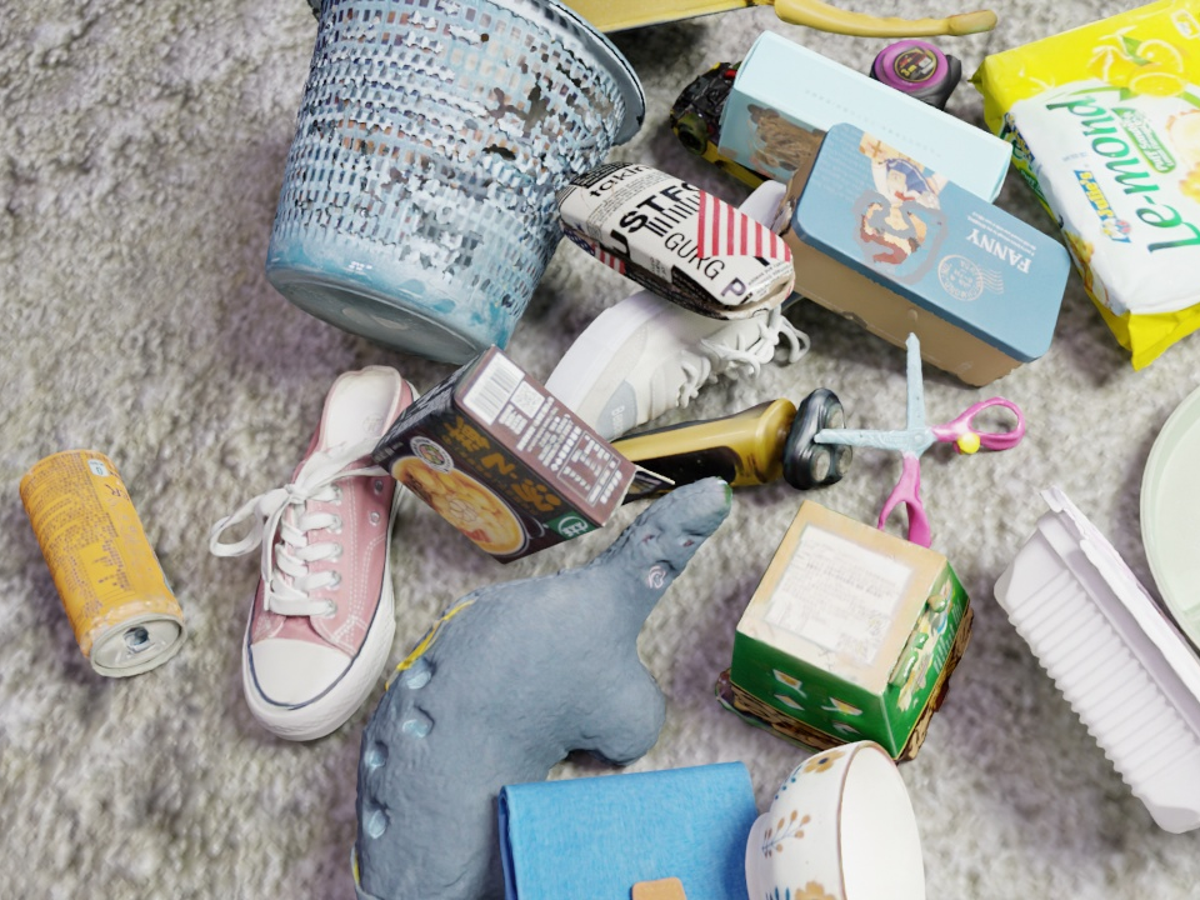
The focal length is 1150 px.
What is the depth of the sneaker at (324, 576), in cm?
68.2
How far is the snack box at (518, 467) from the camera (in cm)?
62.9
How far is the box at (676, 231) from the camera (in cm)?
65.1
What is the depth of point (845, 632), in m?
0.541
